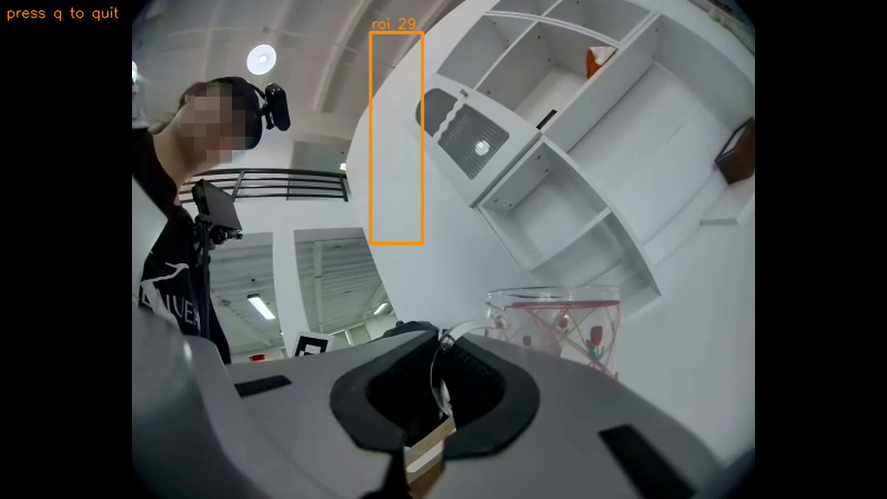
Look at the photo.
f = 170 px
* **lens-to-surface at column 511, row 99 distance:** 1.8 feet.
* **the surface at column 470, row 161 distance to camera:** 1.7 feet.
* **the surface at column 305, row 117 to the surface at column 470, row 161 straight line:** 14.9 feet.
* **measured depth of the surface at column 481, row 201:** 1.7 feet.
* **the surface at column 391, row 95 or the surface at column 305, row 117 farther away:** The surface at column 305, row 117.
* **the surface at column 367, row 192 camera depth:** 5.8 feet.
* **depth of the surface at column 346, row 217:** 6.3 feet.
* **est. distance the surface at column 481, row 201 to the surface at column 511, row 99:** 1.7 feet.
